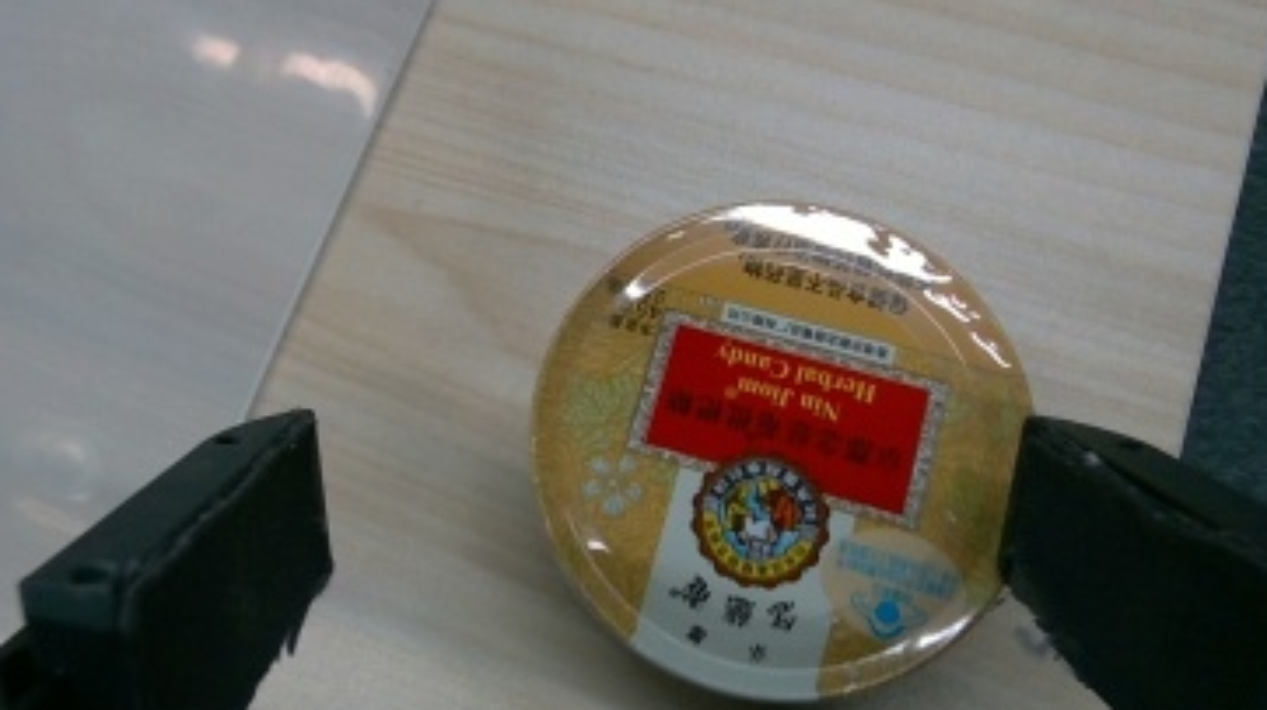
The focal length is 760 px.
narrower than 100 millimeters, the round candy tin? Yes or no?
yes
